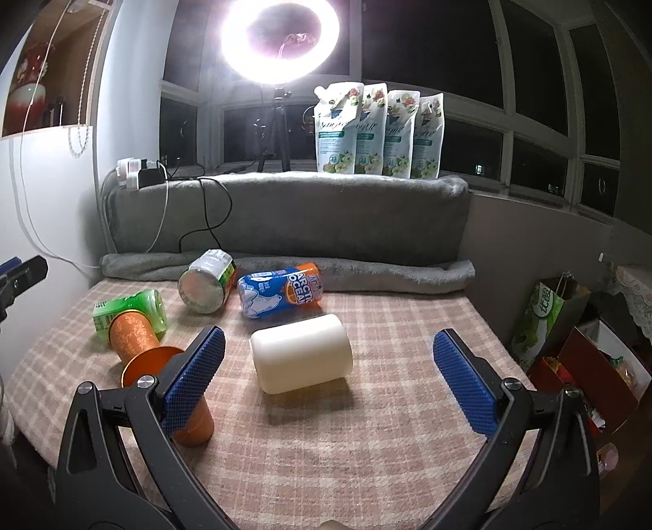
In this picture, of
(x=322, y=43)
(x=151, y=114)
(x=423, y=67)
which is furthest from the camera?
(x=423, y=67)

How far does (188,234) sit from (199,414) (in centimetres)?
39.6

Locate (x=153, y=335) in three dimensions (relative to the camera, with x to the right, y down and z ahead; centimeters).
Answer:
(-21.5, 9.6, 24.5)

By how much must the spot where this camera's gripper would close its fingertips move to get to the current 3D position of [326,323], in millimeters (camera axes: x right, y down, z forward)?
(-2, 31, 125)

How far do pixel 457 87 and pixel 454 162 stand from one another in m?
0.429

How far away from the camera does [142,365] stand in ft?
0.539

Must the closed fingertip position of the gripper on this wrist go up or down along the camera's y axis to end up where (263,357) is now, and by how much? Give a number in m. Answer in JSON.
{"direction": "down", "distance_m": 0.057}

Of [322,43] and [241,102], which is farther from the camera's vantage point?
[241,102]

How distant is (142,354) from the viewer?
16.7 cm

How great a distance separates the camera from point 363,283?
44.0 centimetres

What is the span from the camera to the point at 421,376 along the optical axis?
0.860ft

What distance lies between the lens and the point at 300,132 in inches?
44.32

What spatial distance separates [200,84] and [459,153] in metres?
1.387

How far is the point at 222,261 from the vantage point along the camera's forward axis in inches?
15.72

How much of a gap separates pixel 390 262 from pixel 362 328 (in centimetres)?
17.5

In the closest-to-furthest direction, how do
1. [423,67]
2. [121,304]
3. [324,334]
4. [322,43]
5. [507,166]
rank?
[324,334]
[121,304]
[322,43]
[423,67]
[507,166]

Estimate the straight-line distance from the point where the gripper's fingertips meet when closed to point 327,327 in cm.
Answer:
12.5

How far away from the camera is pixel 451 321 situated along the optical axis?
0.359 meters

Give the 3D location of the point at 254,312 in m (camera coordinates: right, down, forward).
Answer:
(-0.106, 0.080, 0.348)

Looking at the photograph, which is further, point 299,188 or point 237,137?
point 237,137

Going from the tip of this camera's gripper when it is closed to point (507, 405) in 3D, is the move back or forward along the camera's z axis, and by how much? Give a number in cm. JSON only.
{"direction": "back", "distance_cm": 7.7}

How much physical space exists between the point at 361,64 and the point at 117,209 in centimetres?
117.1

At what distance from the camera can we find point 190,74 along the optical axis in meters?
0.832

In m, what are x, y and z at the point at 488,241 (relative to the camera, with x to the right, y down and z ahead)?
(0.351, -0.035, 0.463)

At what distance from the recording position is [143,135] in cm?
57.8

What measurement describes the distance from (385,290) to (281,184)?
0.267 meters

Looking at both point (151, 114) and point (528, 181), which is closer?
point (151, 114)
